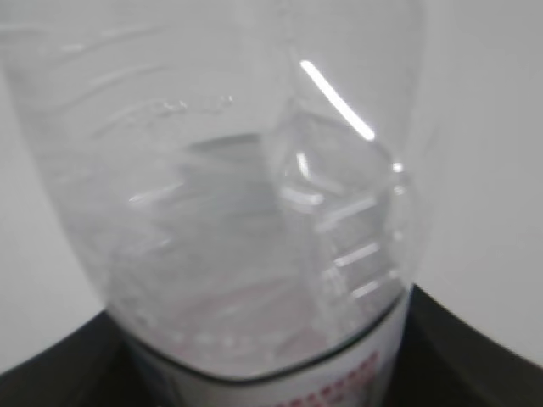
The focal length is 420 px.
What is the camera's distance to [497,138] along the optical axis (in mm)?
294

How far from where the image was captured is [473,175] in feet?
0.943

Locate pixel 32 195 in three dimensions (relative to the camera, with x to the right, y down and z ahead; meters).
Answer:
(-0.173, 0.005, 0.302)

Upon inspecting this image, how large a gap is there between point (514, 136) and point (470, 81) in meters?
0.051

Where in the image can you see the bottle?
(237,212)

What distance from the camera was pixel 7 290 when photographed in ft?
0.912

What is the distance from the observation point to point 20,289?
27.8 cm

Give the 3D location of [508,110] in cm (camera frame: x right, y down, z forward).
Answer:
(16.8, -5.5, 29.9)

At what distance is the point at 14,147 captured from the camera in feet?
1.013

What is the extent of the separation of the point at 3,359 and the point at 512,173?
350 millimetres

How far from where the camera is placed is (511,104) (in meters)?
0.301

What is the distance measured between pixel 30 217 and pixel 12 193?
0.022m

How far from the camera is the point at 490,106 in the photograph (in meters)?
0.303

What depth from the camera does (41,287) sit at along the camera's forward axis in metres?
0.279

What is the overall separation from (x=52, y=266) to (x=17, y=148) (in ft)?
0.311
